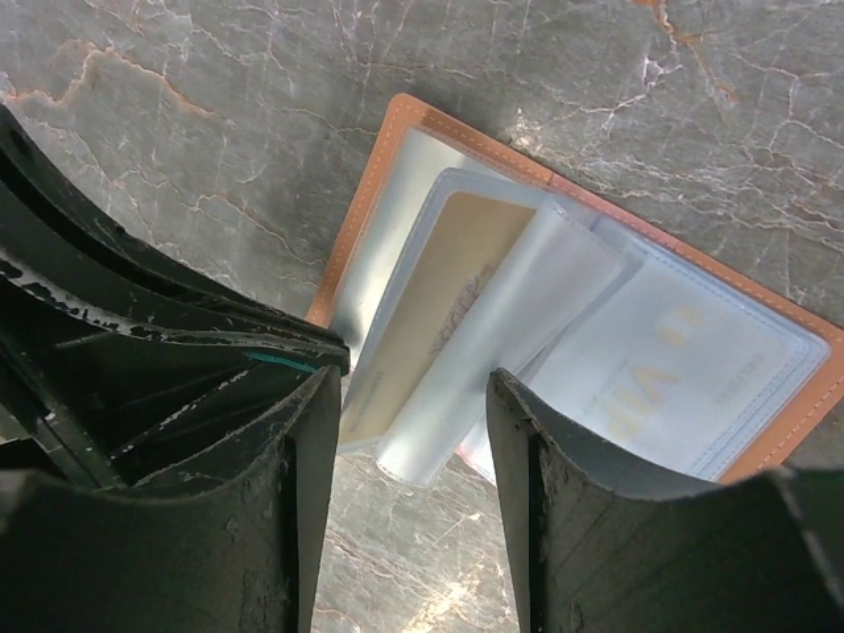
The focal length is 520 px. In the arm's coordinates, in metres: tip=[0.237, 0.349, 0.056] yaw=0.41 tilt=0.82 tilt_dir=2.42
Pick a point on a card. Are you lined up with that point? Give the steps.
Card: pixel (425, 314)
Spot straight below the gripper: (425, 371)
Gap right in the picture: about 0.003 m
Gap up in the picture: about 0.019 m
Picture right, in the arm's axes = (cos(yaw), sin(yaw)) = (cos(0.41), sin(0.41)) = (0.917, 0.399)
Picture up, in the arm's axes = (-sin(yaw), cos(yaw)) = (-0.399, 0.917)
Move = gap right * picture right + gap up * picture up = 0.003 * (0.917, 0.399) + 0.019 * (-0.399, 0.917) = (-0.005, 0.019) m
Goal = tip + move = (0.237, 0.349) + (-0.005, 0.019) = (0.232, 0.368) m
Length of the move = sqrt((-0.005)^2 + 0.019^2) = 0.01965 m
Lined up (within 0.02 m)? 0.01965 < 0.02, so yes
